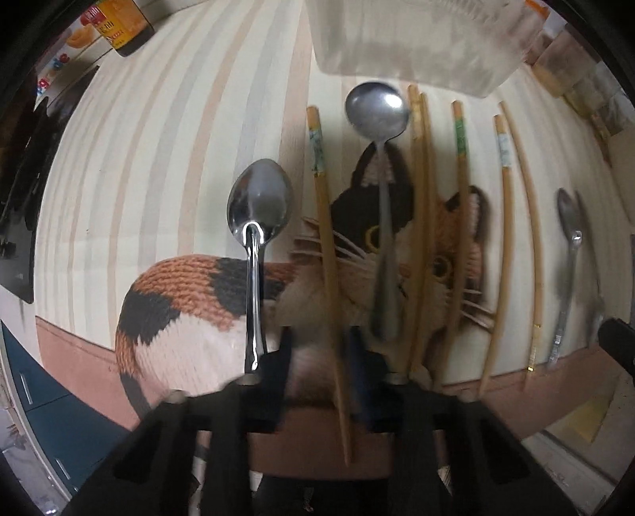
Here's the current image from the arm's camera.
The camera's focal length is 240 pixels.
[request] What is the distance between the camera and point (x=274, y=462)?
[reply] 4.9 inches
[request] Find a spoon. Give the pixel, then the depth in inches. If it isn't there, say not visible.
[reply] (x=256, y=238), 4.9 inches
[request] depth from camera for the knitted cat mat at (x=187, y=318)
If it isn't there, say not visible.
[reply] 5.1 inches
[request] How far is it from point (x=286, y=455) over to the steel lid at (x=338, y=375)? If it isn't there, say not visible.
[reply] not visible
